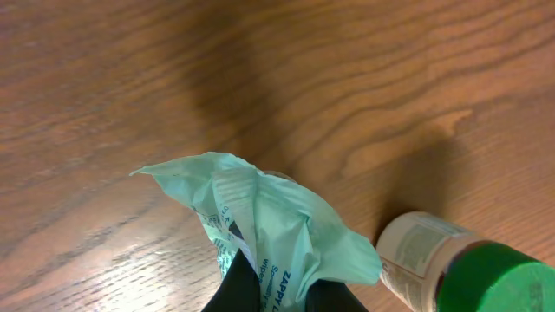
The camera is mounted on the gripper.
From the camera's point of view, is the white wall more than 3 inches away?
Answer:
not in view
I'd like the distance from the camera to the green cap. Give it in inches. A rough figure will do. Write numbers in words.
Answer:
six inches
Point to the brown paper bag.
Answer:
not in the image
